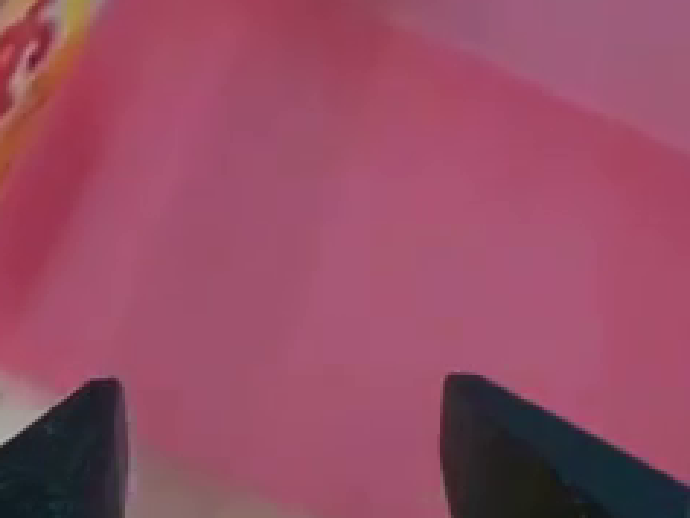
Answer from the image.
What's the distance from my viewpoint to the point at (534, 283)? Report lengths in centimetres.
Roughly 31.6 centimetres
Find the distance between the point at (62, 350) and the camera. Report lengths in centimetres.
Roughly 26.6 centimetres
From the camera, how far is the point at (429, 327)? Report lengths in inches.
Roughly 11.8 inches
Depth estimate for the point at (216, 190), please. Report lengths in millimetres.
Roughly 295 millimetres
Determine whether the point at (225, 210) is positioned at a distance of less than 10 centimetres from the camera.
No
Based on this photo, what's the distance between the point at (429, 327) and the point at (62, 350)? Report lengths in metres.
Roughly 0.113 metres
